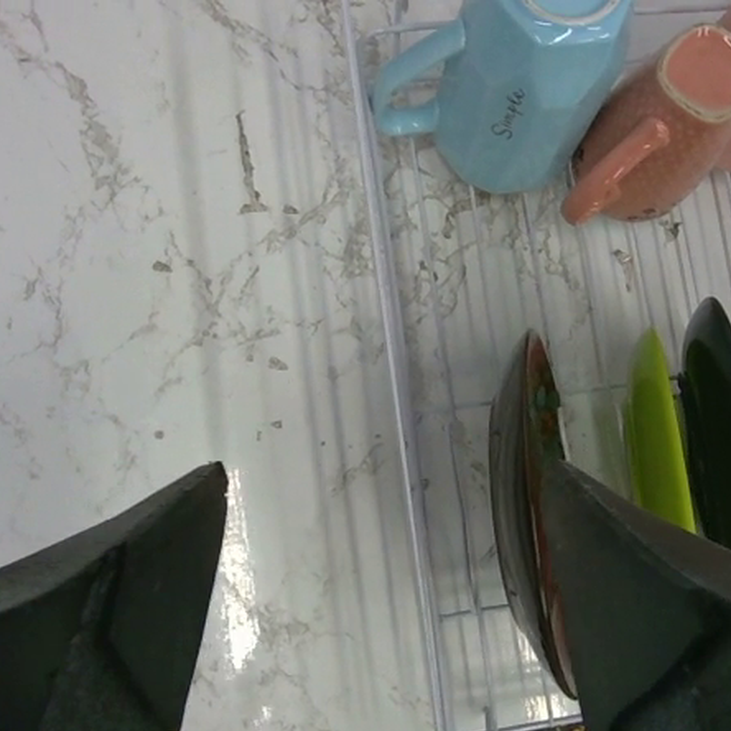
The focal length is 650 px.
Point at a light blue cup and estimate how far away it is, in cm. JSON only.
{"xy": [532, 69], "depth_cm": 26.8}
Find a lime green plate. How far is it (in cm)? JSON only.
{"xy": [652, 427], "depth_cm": 24.8}
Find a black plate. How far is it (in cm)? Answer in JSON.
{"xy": [730, 476], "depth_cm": 24.0}
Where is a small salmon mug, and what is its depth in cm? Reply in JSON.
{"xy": [664, 127], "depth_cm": 28.7}
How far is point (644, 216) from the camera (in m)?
0.348
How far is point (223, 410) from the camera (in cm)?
35.5
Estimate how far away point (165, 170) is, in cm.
36.7
